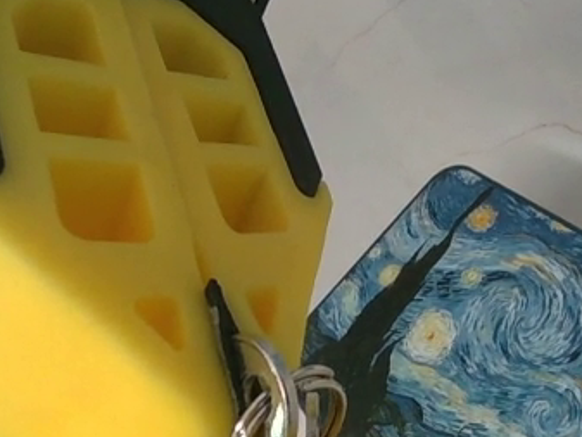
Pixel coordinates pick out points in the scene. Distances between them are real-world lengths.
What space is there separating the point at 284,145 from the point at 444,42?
1.396 ft

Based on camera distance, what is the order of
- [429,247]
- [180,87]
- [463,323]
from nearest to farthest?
1. [180,87]
2. [463,323]
3. [429,247]

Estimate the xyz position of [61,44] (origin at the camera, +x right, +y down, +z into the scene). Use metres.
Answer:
(-0.028, -0.021, 0.084)

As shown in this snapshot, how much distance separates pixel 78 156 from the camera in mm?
71

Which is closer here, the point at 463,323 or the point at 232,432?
the point at 232,432

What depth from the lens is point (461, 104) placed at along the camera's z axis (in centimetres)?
44.1

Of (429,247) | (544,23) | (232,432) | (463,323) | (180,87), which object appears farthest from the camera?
(544,23)

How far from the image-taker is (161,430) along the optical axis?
0.07 metres

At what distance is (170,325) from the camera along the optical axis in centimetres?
6.9

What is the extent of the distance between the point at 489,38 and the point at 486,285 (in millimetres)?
253

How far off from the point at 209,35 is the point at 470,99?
14.50 inches

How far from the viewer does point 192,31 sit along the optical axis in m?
0.10

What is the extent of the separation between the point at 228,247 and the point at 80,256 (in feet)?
0.06

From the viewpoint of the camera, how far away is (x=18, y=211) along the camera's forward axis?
64mm

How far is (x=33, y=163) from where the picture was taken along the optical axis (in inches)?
2.67

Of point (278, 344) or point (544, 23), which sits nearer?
point (278, 344)

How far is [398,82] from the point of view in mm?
496

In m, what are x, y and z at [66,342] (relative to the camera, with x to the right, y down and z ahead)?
(-0.021, 0.012, 0.064)

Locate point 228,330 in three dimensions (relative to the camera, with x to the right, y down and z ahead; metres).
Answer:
(-0.006, 0.012, 0.071)

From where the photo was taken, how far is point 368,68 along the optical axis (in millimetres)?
530
